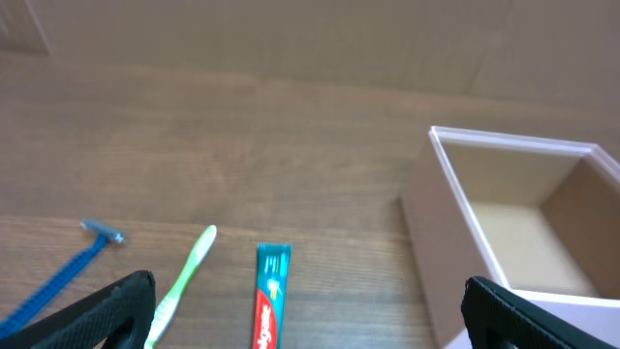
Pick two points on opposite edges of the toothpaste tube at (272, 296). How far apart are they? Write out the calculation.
Real size ≈ 2.4 cm
Opposite edges: (256, 295), (284, 297)
Apparent size = √((284 - 256)² + (297 - 295)²) = 28 px
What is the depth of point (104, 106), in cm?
47.6
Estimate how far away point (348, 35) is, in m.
0.56
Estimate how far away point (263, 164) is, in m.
0.41
